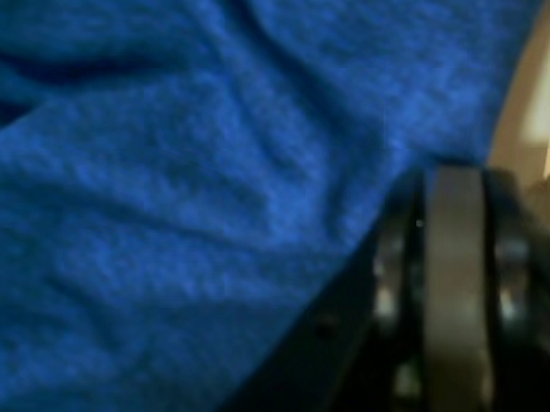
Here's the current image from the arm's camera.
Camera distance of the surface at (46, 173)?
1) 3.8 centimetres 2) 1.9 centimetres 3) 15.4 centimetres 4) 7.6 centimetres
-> 3) 15.4 centimetres
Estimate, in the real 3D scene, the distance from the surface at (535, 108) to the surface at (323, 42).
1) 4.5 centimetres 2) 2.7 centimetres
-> 1) 4.5 centimetres
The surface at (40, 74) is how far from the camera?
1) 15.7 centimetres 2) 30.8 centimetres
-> 1) 15.7 centimetres
